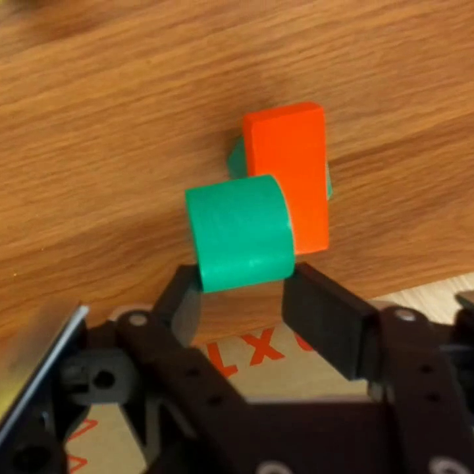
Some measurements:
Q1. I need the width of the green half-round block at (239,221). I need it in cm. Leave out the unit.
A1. 3.0

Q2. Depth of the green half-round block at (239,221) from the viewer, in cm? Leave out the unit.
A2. 14.9

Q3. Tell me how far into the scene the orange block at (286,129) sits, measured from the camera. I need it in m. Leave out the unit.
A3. 0.178

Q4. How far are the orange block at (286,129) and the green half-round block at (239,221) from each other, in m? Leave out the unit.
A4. 0.050

